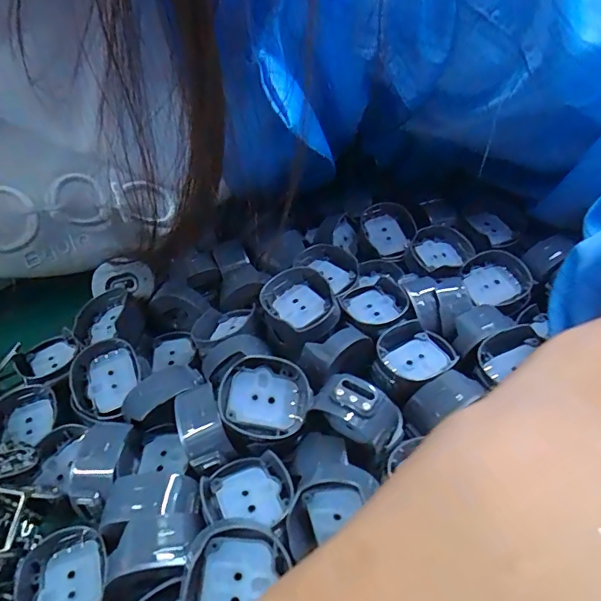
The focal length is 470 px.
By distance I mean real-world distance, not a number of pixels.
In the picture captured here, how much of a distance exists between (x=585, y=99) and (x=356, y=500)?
0.155 meters

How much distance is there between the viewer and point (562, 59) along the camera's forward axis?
16.2 cm

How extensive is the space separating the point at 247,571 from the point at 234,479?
31 mm

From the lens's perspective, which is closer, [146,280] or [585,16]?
[585,16]

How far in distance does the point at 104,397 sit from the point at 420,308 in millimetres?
121

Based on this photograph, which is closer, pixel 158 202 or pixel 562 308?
pixel 562 308

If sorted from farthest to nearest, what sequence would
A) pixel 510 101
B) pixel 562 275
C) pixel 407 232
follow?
pixel 407 232 > pixel 510 101 > pixel 562 275

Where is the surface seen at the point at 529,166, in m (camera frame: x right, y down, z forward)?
(0.096, -0.057, 0.198)

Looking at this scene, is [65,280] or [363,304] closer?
[363,304]

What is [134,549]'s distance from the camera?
0.123 meters

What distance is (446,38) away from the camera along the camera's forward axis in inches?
6.71

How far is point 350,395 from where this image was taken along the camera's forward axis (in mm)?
130

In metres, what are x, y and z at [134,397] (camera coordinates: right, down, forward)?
(-0.058, 0.034, 0.164)

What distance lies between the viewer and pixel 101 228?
225mm

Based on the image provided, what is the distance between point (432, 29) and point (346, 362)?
0.122 meters

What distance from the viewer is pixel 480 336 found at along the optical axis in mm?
168

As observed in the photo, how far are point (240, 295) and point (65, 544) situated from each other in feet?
0.337

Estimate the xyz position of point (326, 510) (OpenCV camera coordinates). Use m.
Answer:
(0.007, 0.055, 0.124)

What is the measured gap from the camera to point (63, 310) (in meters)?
0.223

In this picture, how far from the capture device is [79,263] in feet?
0.744

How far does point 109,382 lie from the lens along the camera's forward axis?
0.172m

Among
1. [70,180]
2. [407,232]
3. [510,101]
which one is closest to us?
[510,101]

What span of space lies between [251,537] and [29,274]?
0.553 feet
